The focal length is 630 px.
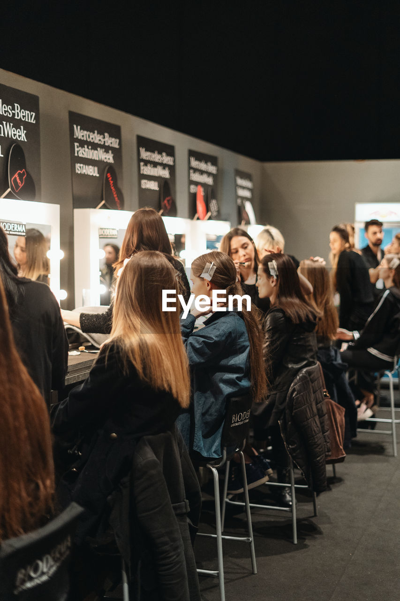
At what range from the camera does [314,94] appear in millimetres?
6660

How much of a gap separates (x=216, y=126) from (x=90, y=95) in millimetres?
2256

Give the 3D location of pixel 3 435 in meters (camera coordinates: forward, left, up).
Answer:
(1.13, 0.36, -0.24)

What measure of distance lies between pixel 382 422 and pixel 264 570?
255 centimetres

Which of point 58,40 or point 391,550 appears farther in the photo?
point 58,40

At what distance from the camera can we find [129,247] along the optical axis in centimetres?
293

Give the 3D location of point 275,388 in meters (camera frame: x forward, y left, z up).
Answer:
(3.05, -0.37, -0.43)

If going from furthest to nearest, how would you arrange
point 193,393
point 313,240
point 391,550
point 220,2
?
point 313,240 > point 220,2 > point 391,550 > point 193,393

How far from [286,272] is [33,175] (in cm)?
142

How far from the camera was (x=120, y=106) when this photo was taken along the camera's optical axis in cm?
481

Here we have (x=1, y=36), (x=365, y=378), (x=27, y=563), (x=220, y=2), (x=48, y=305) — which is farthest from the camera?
(x=220, y=2)

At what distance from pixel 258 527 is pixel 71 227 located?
1958mm

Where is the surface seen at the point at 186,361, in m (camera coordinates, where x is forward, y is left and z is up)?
(1.91, 0.04, -0.19)

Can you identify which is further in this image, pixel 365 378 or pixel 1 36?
pixel 365 378

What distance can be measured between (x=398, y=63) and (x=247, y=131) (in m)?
1.66

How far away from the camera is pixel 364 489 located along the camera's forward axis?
3.69m

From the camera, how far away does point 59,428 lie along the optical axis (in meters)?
1.83

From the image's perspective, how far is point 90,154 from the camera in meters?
3.77

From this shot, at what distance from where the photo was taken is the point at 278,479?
3.56 metres

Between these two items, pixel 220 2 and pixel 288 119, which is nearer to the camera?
pixel 220 2

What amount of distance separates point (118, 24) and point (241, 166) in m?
1.98

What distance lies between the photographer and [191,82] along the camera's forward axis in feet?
19.6

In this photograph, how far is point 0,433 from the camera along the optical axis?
3.71 ft
